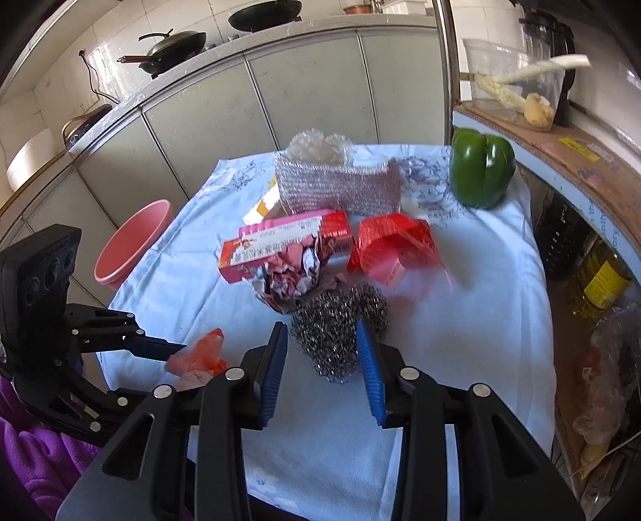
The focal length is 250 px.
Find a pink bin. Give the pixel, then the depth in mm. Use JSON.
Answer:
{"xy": [132, 241], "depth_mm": 461}

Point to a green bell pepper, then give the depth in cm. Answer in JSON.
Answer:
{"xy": [481, 170], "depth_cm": 19.5}

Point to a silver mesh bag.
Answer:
(341,184)

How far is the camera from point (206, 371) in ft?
0.49

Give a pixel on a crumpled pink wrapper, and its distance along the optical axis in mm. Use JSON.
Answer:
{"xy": [293, 277], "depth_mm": 183}

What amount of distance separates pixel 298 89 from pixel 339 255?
74.0 cm

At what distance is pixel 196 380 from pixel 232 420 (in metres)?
0.10

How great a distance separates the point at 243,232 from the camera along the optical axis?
0.26 m

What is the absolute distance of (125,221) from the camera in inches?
31.23

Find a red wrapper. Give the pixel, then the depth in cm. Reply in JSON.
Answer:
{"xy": [393, 245], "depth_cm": 16.2}

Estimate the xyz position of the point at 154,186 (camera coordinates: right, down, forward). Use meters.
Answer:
(-0.637, -0.296, 0.757)

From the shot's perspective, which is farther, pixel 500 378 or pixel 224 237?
pixel 224 237

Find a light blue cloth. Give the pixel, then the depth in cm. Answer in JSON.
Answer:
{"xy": [461, 341], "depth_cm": 15.5}

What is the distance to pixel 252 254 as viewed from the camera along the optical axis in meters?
0.23

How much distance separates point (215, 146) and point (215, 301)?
72.9cm

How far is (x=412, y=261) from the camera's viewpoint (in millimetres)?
213

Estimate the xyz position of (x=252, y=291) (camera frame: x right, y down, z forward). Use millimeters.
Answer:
(-66, 27, 234)

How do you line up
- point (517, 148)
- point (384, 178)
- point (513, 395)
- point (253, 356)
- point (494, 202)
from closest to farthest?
1. point (253, 356)
2. point (513, 395)
3. point (384, 178)
4. point (494, 202)
5. point (517, 148)

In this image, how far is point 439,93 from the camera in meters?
0.78

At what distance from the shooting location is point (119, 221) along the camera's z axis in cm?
78.3

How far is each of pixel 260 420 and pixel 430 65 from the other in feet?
3.75

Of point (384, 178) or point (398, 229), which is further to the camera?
point (384, 178)

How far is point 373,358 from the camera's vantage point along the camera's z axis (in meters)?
0.09
